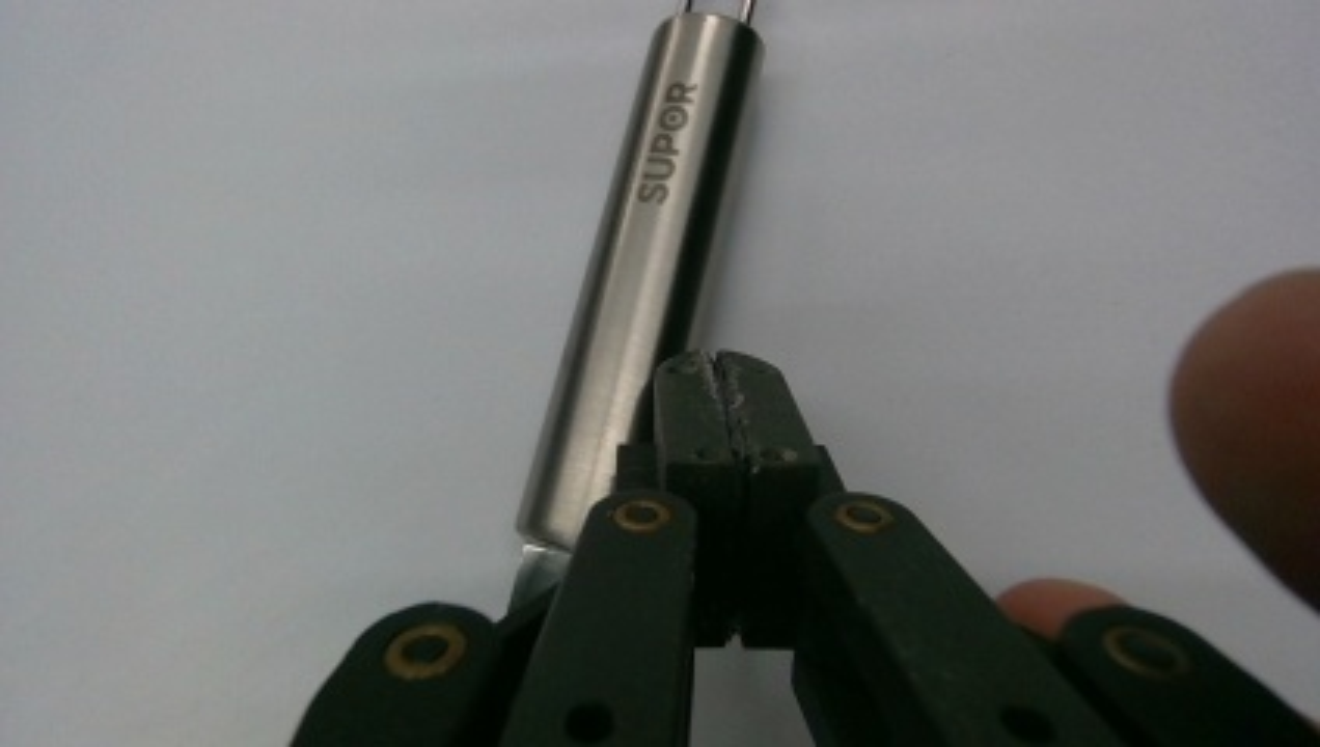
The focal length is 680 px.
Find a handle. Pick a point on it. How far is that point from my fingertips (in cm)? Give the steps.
Where the fingertips would meet: pixel (712, 412), depth ≈ 11.2 cm
Handle: pixel (652, 266), depth ≈ 11.2 cm
Forward = object depth - fingertip depth = 11.2 - 11.2 = 0.0 cm
Right of the fingertips ≈ -1.0 cm
Down from the fingertips ≈ -2.4 cm
Straight-line distance = √(forward² + right² + down²) = √(0.0² + (-1.0)² + (-2.4)²) = 2.6 cm
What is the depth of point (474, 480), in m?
0.122
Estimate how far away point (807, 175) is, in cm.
12.9
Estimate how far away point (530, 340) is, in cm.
12.7
